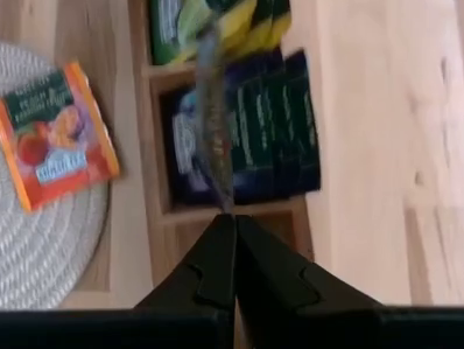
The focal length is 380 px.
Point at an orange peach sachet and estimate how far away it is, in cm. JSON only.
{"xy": [51, 130], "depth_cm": 23.6}
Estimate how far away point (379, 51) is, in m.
0.241
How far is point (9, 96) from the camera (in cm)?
24.3
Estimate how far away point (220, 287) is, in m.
0.064
